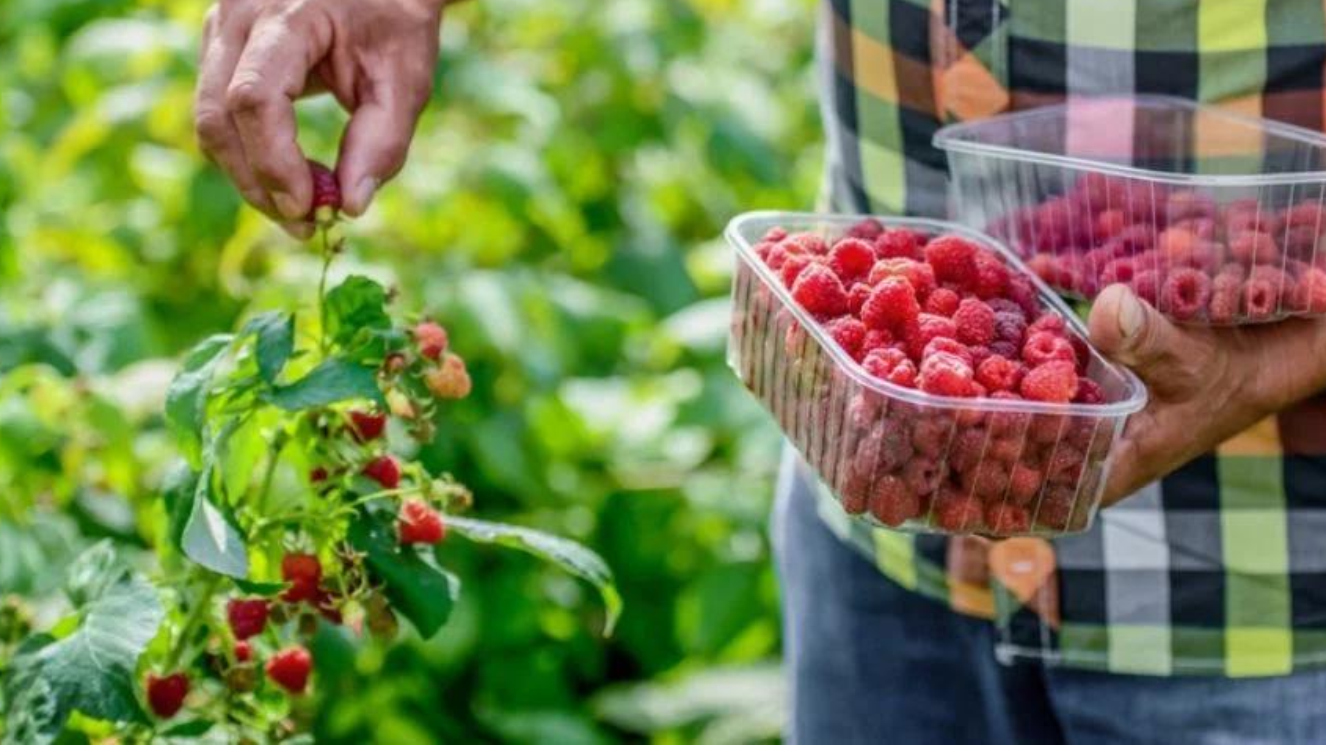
Lengthwise, the green leaf at (548, 551) comes in at around 0.07 metres.
The z-distance from the camera to the clear plastic container at (1180, 207) is 1.26 metres.
Judging by eye, the green leaf at (548, 551) is 1.25 metres from the camera.
Between the pile of raspberries at (1188, 250) and the green leaf at (548, 551), the distance is 0.27 metres.
